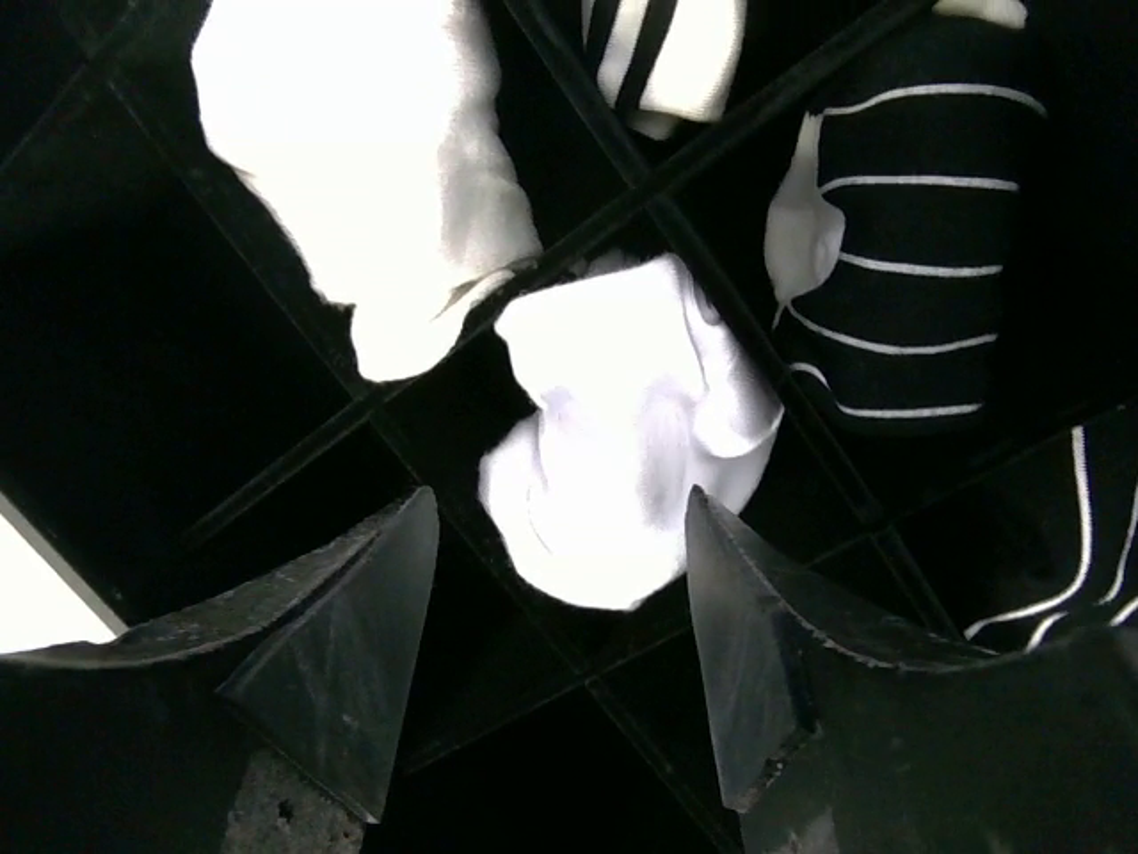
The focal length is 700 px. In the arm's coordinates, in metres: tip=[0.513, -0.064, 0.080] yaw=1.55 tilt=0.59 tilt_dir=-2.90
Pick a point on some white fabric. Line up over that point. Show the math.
White fabric: at (653, 404)
Going straight down, the gripper lands at: (569, 490)
Offset right in the image ≈ 0.019 m
Offset up in the image ≈ 0.020 m
Image right, in the arm's axes = (cos(yaw), sin(yaw)) = (cos(1.55), sin(1.55)) = (0.021, 1.000)
Image up, in the arm's axes = (-sin(yaw), cos(yaw)) = (-1.000, 0.021)
Move = offset right * image right + offset up * image up = 0.019 * (0.021, 1.000) + 0.020 * (-1.000, 0.021) = (-0.020, 0.019) m
New position = tip + move = (0.513, -0.064) + (-0.020, 0.019) = (0.493, -0.045) m
Length of the move = sqrt((-0.020)^2 + 0.019^2) = 0.028 m
Lined up to begin with (within 0.02 m)? 0.028 >= 0.02, so no
